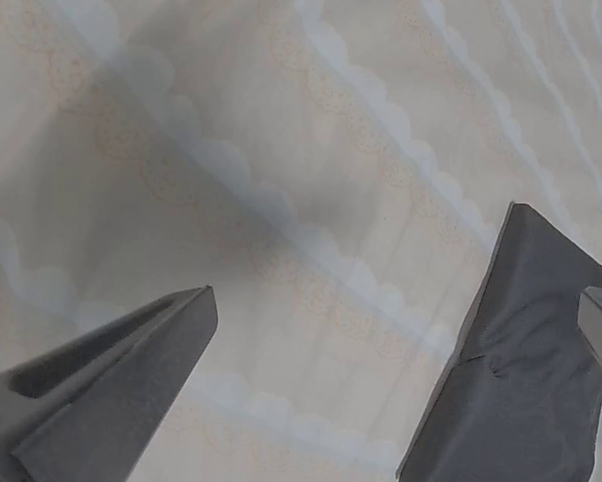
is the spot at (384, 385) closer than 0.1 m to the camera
No.
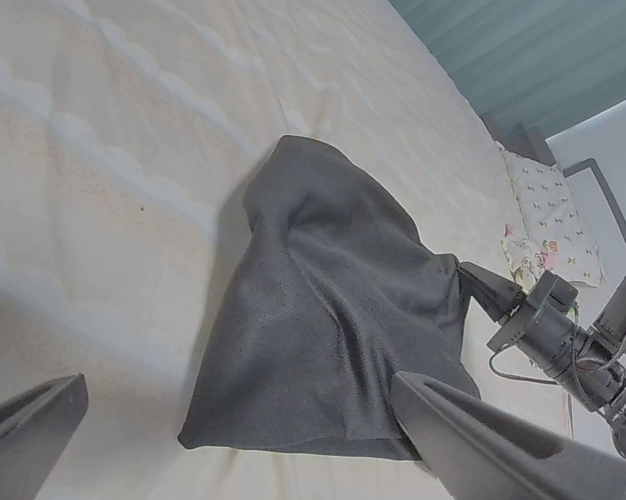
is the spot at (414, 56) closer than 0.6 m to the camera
No.
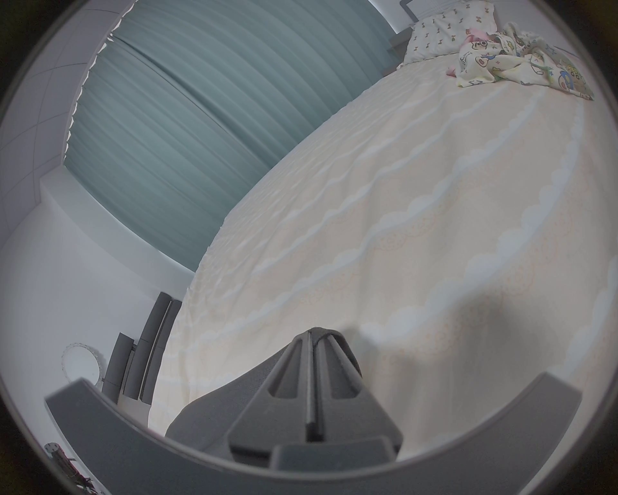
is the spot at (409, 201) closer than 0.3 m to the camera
Yes.
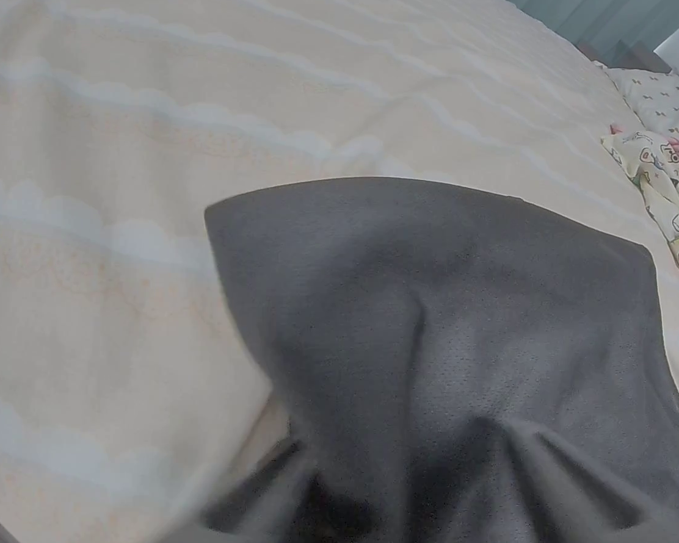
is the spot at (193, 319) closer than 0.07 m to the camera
No.
